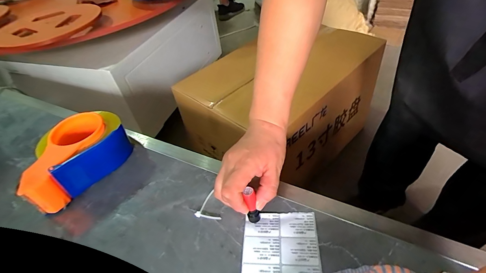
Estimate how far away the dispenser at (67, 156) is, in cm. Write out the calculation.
Endpoints: (17, 195), (119, 118)
Real size ~ 19.9 cm
Size in pixels = sqrt((119 - 17)**2 + (195 - 118)**2) = 128 px
Focal length ~ 270 px
Depth = focal length * real size / size in pixels = 270 * 19.9 / 128 = 42.0 cm
